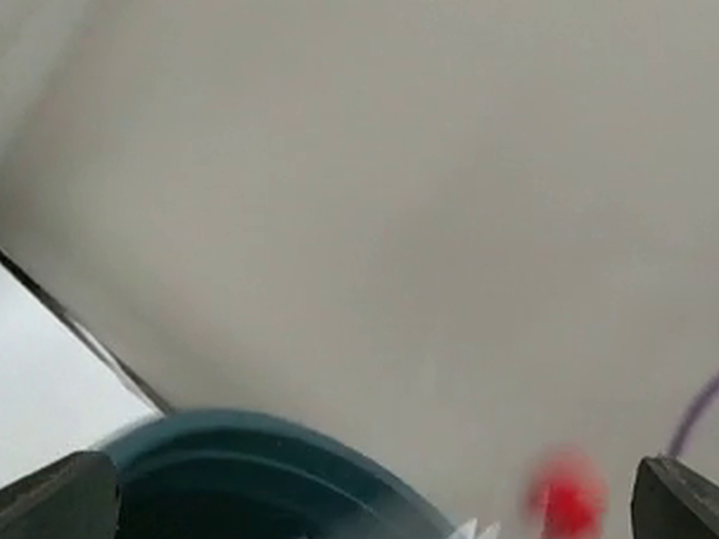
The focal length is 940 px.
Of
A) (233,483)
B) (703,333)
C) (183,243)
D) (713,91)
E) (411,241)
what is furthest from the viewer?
(183,243)

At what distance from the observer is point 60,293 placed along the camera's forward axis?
74.0 centimetres

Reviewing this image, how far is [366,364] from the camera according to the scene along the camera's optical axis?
2.292 ft

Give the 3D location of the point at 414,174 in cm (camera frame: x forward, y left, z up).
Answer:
(63.9, -3.7, 6.3)

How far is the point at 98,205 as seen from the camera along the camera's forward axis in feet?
2.390

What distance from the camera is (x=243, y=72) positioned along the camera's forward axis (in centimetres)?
65.4

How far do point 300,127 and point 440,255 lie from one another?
13.0 cm

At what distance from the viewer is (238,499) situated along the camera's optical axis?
1.236ft

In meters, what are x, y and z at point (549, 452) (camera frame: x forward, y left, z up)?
(0.672, -0.140, -0.135)

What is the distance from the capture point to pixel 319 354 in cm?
70.9

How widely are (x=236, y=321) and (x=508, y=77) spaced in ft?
0.916

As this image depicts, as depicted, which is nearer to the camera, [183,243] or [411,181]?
[411,181]

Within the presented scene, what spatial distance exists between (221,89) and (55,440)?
26.3 centimetres

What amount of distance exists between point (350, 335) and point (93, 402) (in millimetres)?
189

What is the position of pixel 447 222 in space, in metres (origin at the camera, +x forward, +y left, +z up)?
(0.642, -0.060, 0.031)

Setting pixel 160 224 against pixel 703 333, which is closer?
pixel 703 333

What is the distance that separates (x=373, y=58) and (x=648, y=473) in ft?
1.691

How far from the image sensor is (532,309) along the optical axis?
0.641 metres

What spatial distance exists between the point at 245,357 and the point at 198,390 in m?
0.049

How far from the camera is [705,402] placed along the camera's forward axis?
23.99 inches

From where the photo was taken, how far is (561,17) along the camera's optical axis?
1.881 feet

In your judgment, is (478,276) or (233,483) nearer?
(233,483)

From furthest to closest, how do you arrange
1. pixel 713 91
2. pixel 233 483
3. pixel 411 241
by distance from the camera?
pixel 411 241, pixel 713 91, pixel 233 483
